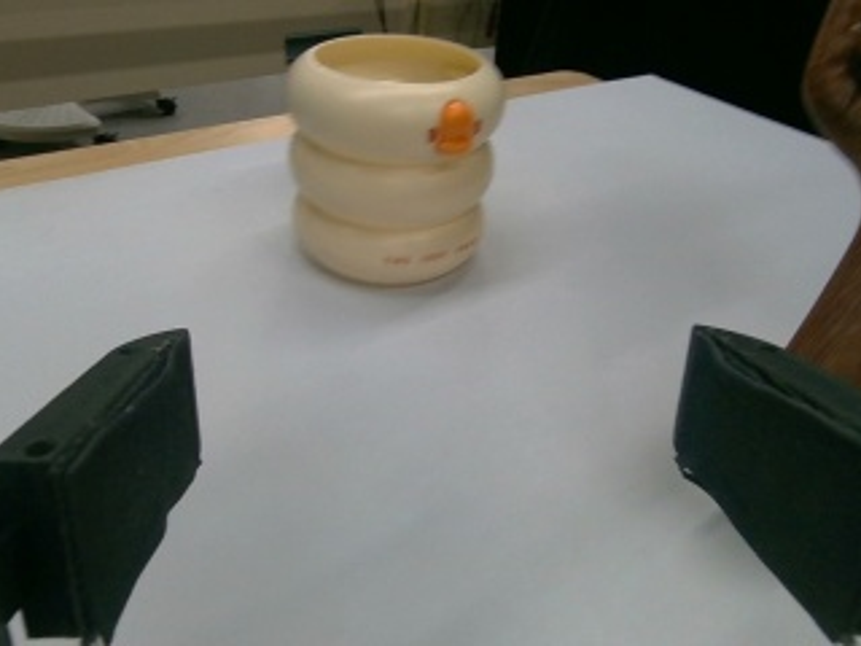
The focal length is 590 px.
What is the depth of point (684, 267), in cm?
32.0
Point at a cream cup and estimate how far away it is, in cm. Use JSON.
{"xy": [394, 95], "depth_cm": 23.6}
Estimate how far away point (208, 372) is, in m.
0.243
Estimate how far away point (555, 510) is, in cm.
19.9
